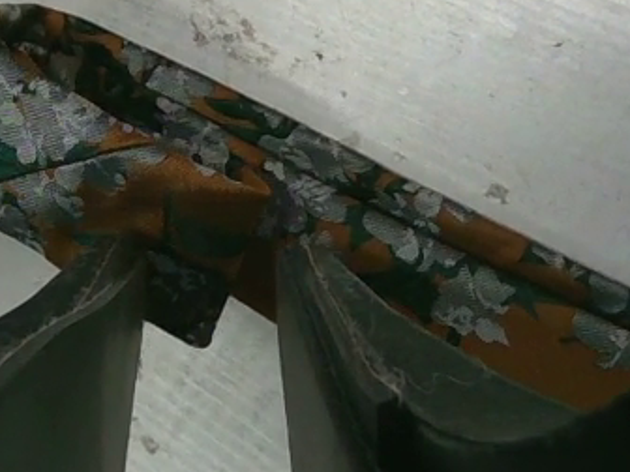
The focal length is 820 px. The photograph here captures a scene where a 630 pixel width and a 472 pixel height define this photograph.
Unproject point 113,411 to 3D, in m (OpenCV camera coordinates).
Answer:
(-0.029, 0.025, 0.116)

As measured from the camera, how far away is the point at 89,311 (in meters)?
0.10

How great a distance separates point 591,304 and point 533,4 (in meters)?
0.06

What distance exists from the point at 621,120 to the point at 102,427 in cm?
10.6

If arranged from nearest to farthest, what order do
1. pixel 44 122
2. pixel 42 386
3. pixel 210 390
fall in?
pixel 42 386, pixel 44 122, pixel 210 390

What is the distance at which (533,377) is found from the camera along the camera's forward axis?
6.00 inches

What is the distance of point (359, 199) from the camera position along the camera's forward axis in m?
0.16

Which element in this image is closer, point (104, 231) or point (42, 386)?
point (42, 386)

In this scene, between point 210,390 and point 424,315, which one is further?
point 210,390

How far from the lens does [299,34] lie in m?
0.17

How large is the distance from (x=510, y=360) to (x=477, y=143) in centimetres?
4.2

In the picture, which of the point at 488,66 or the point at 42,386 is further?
the point at 488,66

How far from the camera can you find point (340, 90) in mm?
169

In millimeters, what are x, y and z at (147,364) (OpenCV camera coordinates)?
(-41, 31, 198)

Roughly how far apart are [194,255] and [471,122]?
60 millimetres

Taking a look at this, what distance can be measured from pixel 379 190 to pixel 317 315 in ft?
0.20

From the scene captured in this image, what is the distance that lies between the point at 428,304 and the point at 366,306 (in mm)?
49

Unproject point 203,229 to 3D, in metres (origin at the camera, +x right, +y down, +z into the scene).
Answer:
(-0.020, -0.001, 0.146)

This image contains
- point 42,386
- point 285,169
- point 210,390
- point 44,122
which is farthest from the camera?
point 210,390

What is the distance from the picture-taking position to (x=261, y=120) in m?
0.17

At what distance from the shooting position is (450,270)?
0.15 m

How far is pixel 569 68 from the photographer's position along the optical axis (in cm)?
15.5

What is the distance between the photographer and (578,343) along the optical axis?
150mm
